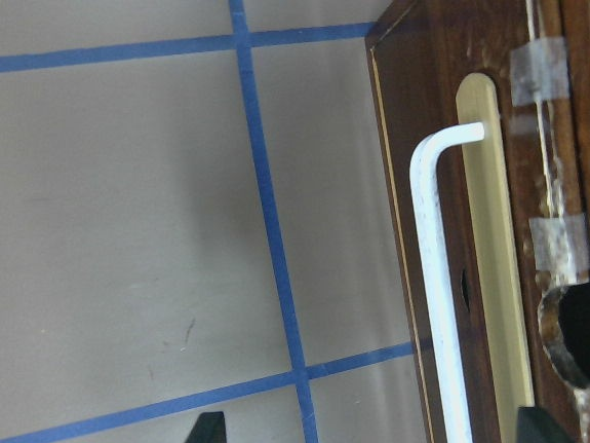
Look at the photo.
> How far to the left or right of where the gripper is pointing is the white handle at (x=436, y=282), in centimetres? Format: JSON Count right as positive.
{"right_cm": 3.2}
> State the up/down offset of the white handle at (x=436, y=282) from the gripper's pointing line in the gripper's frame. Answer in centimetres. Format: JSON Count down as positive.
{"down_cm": -3.9}
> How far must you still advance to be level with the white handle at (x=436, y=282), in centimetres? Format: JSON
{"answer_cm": 4.4}
